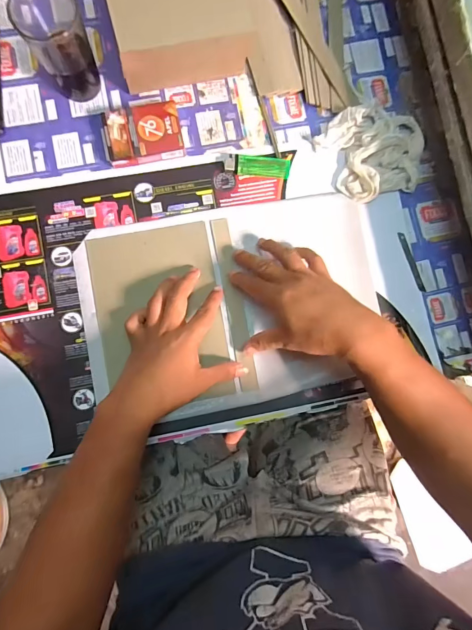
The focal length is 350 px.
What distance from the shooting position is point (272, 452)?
1.610 ft

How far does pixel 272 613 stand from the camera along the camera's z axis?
29.9 cm

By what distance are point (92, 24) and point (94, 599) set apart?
0.62 metres

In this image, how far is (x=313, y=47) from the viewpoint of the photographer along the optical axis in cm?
45.0

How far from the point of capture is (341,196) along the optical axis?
437mm

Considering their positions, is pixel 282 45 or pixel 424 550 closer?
pixel 282 45

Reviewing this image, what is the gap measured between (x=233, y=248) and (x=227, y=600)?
0.35 metres

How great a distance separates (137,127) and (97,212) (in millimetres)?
109

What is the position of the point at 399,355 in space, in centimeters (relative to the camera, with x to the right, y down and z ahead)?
(15.1, 3.8, 32.0)

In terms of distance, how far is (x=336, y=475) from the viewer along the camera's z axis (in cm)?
44.0

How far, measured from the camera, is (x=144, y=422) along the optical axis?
0.33 m

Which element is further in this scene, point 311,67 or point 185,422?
point 311,67

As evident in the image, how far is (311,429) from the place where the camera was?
0.47 metres

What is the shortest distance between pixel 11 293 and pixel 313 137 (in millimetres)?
413

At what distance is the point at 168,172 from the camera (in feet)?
1.41

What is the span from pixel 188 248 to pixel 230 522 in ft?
1.08

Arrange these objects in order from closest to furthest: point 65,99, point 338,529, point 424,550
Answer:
point 338,529 → point 65,99 → point 424,550

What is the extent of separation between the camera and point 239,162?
0.43m

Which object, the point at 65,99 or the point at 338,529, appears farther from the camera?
the point at 65,99

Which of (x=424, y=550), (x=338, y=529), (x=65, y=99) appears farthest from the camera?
(x=424, y=550)

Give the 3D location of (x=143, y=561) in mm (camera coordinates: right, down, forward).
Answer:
(-104, 278, 391)

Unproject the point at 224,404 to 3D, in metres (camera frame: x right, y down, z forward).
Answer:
(-0.013, 0.105, 0.407)

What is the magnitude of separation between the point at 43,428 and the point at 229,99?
45.7 cm
